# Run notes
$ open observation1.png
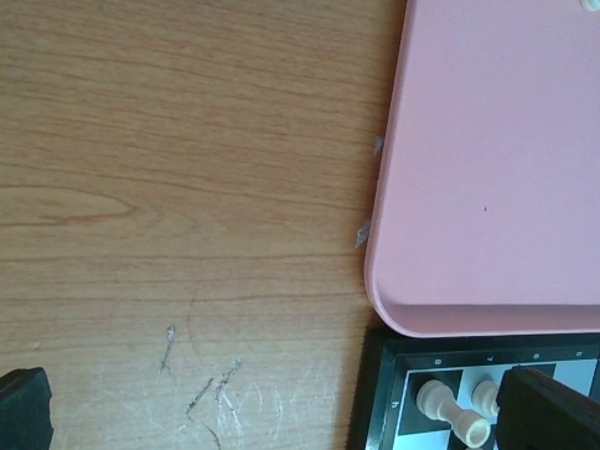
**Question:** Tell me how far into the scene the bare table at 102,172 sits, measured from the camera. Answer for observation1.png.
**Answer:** 6.6 inches.

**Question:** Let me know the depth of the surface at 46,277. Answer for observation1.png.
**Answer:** 6.6 inches.

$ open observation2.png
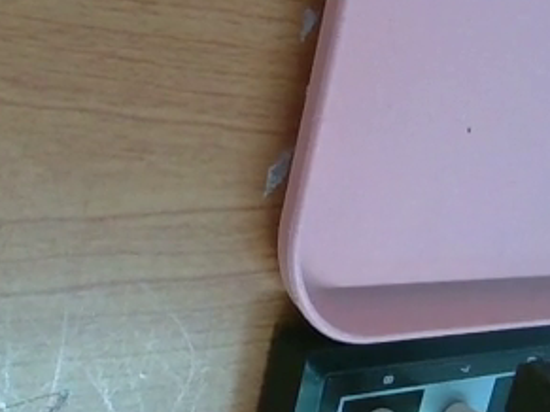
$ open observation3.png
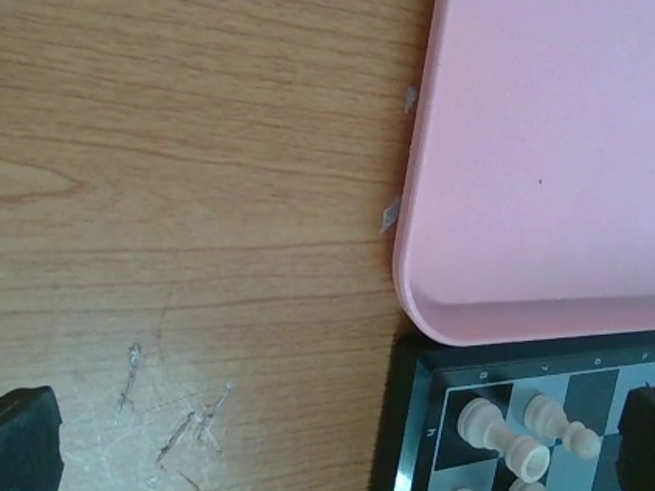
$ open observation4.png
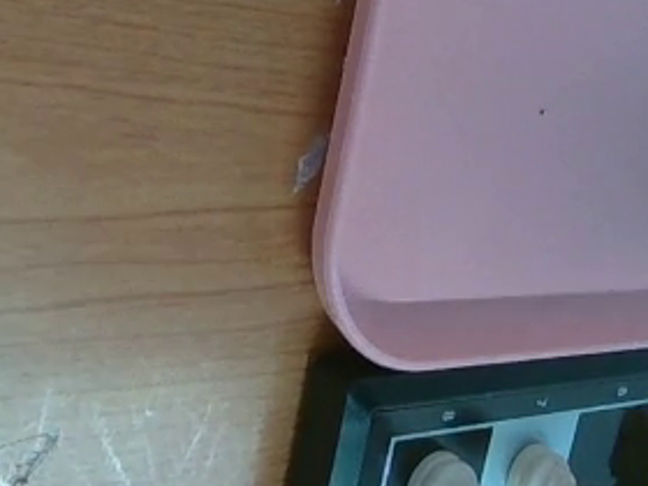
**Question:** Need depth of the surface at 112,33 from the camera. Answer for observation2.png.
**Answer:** 6.1 inches.

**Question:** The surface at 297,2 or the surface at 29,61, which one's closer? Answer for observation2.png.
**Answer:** The surface at 29,61.

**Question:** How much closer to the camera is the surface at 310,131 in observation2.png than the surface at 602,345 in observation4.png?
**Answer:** 2.6 inches.

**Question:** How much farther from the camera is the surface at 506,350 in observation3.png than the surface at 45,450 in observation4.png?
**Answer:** 1.9 inches.

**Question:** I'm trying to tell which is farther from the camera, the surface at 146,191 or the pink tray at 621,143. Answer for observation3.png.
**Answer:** The pink tray at 621,143.

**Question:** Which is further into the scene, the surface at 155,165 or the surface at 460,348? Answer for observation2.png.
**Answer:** The surface at 460,348.

